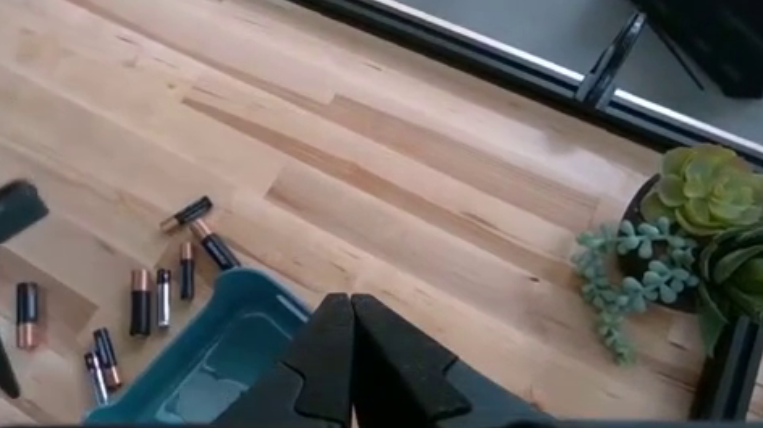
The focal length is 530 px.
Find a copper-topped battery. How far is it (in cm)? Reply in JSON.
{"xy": [196, 209], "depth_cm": 41.3}
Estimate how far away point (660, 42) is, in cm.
147.1
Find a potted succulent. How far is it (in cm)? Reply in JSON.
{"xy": [707, 246], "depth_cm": 30.9}
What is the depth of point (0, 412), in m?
0.370
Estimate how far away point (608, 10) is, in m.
1.533
